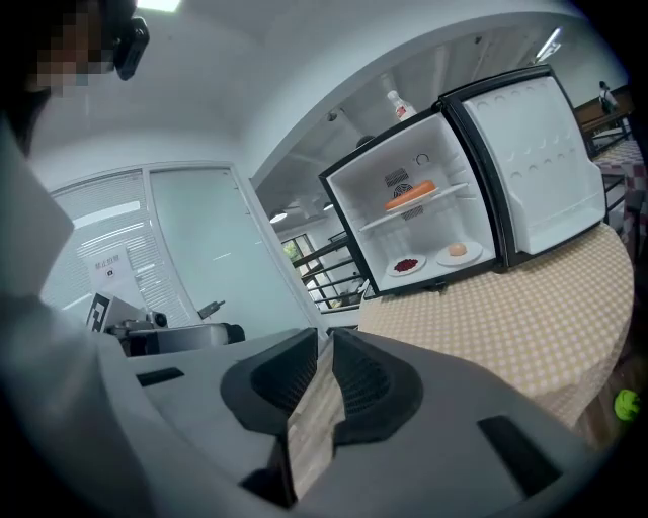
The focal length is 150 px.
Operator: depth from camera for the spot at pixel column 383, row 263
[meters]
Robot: Roughly 0.596 meters.
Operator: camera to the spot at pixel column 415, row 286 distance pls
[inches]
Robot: Roughly 17.6 inches.
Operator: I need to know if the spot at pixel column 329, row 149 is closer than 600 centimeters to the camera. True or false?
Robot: True.
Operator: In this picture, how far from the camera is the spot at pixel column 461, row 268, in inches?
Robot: Roughly 14.3 inches.
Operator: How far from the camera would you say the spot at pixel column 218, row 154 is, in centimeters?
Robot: Roughly 137.1 centimeters.
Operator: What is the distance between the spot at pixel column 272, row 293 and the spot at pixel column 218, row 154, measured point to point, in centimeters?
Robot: Roughly 173.3 centimeters.
